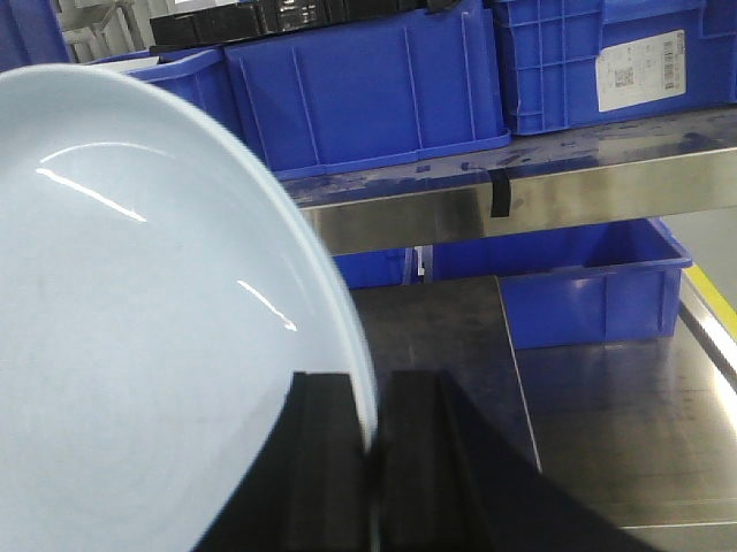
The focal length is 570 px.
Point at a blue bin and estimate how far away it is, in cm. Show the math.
Location: (397, 89)
Opposite edges: (241, 114), (496, 70)
Apparent size = sqrt((496 - 241)^2 + (114 - 70)^2) = 259 px
True size ≈ 33.5 cm
Distance = focal length * true size / apparent size = 570 * 33.5 / 259 = 73.7 cm
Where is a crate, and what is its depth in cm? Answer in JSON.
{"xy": [584, 62], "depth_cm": 70.8}
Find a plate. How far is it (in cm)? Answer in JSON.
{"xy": [169, 288], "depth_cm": 14.8}
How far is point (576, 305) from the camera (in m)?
1.079
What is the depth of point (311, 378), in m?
0.112
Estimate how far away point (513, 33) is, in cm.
69.6
